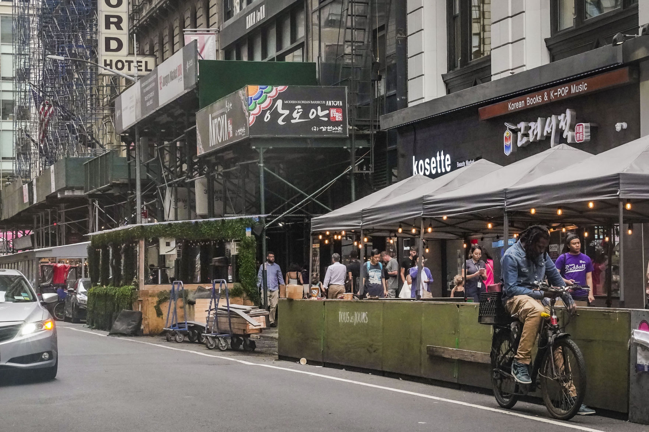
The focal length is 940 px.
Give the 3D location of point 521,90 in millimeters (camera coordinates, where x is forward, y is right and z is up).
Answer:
(18844, 3972, 2534)

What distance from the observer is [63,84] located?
49.8 m

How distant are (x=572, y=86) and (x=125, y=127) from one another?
22.0 m

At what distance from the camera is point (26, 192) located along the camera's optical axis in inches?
2050

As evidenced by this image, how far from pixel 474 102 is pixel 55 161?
37896 millimetres

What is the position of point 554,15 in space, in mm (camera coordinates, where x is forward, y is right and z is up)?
(19016, 4666, 4068)

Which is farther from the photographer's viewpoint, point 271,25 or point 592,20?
point 271,25

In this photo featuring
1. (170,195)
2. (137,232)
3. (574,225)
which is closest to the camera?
(574,225)

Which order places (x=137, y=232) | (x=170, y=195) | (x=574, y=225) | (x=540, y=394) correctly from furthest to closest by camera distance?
(x=170, y=195)
(x=137, y=232)
(x=574, y=225)
(x=540, y=394)

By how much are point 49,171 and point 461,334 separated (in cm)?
3734

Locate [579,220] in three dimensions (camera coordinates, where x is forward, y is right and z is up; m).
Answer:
(15.00, 4.09, -0.08)

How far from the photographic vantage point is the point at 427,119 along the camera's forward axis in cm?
2256

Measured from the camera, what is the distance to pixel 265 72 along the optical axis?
1092 inches

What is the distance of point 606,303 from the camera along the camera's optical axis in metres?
12.9

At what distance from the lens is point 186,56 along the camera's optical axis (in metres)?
28.5

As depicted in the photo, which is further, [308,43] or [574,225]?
[308,43]

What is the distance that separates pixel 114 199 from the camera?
1729 inches

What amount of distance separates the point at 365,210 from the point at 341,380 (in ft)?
14.5

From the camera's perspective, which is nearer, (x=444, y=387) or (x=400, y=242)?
(x=444, y=387)

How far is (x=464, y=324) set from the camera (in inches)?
452

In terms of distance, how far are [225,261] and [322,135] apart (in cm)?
476

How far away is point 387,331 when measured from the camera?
1308 cm

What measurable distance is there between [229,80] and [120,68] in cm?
1367
